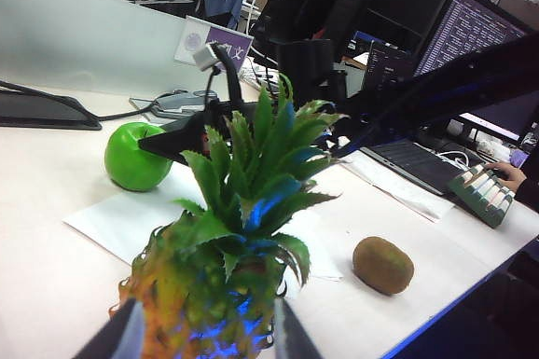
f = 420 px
Does the apple come before or after the image centre in a right-to-left scan?

after

If the camera pans steadily, which direction, left or right, makes the apple drop out of view soonest?

right

With pixel rows counted downward from the top edge, which has the smaller row number, the apple or the pineapple?

the apple

Does the apple fail to be nearer the lens than the pineapple?

yes

Viewing this photo on a small screen that starts at the top and scrolls down, which of the pineapple or the apple comes into view first?

the apple

